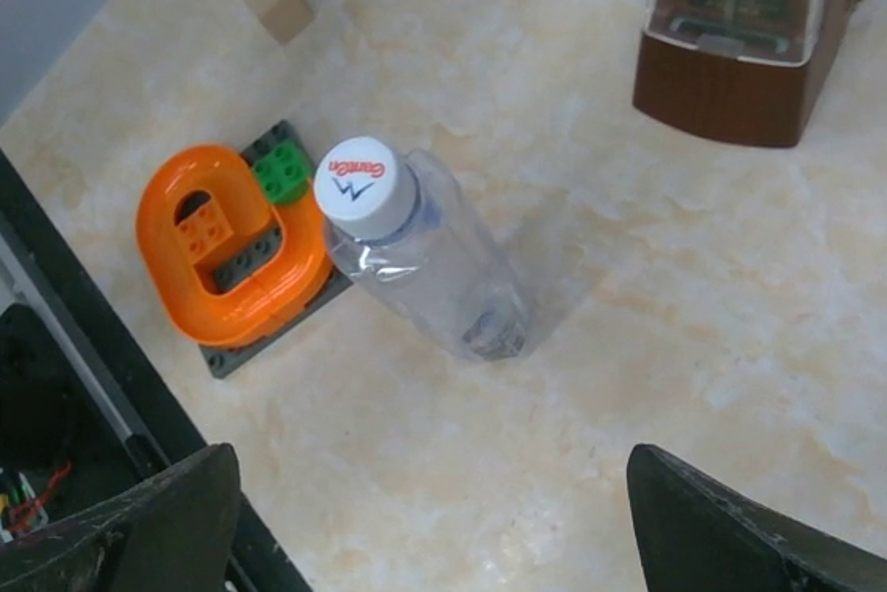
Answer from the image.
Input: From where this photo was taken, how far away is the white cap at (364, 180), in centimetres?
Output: 22.8 cm.
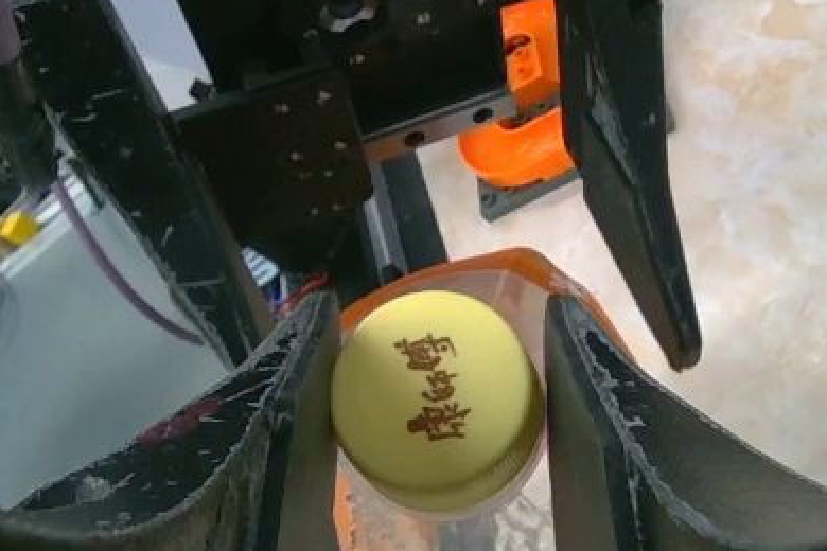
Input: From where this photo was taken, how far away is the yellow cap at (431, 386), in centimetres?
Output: 12.5 cm.
